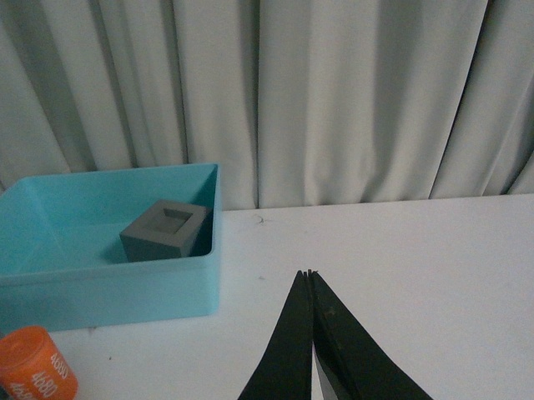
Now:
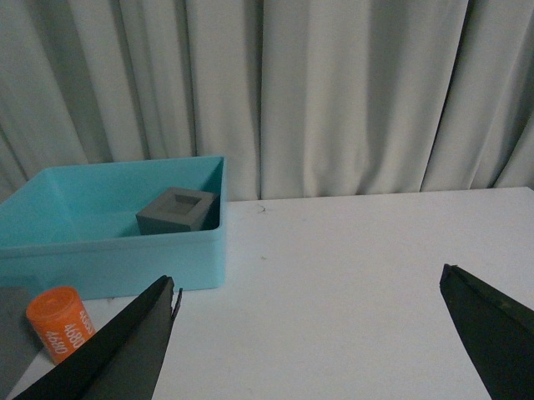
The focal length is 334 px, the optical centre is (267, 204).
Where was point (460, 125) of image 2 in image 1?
[474, 129]
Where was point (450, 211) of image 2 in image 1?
[463, 221]
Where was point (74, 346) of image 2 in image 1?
[45, 395]
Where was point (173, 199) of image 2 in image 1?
[162, 214]
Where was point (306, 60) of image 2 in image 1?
[308, 59]
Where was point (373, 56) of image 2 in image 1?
[382, 54]
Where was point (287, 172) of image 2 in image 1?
[287, 180]
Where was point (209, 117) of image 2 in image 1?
[201, 122]
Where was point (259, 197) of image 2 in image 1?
[257, 206]
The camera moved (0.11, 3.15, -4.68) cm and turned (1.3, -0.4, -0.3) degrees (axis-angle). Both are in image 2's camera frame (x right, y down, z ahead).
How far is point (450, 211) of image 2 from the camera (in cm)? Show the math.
Same point in image 1: (463, 221)
Lens distortion: small
With the camera's turn undone = (463, 221) rotated by (-1.3, 0.4, 0.3) degrees = (466, 230)
Parallax in y = 230 − 211 = 19 px
Pixels from centre = 230 − 204 = 26 px
Depth = (focal length × move down − pixels from centre × move ahead) ÷ parallax = (334 × 3.15 − 26 × (-4.68)) ÷ 19 = (1052.1 − (-121.68)) ÷ 19 = 1173.78 ÷ 19 = 61.8 cm
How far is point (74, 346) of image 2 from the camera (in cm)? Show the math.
Same point in image 1: (45, 395)
Lens distortion: small
With the camera's turn undone = (45, 395) rotated by (-1.3, 0.4, 0.3) degrees = (44, 403)
Parallax in y = 403 − 346 = 57 px
Pixels from centre = 403 − 204 = 199 px
Depth = (focal length × move down − pixels from centre × move ahead) ÷ parallax = (334 × 3.15 − 199 × (-4.68)) ÷ 57 = (1052.1 − (-931.32)) ÷ 57 = 1983.42 ÷ 57 = 34.8 cm
